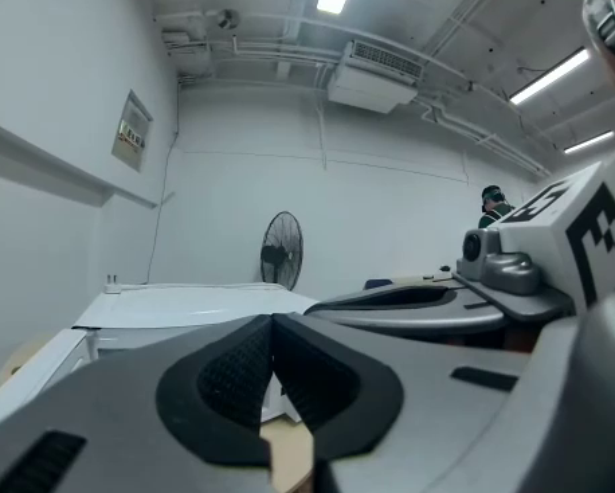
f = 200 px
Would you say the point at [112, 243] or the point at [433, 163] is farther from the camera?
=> the point at [433, 163]
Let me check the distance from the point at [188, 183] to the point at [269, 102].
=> about 1.36 meters
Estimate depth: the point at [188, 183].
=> about 1.76 meters
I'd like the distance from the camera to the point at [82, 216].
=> about 0.80 meters
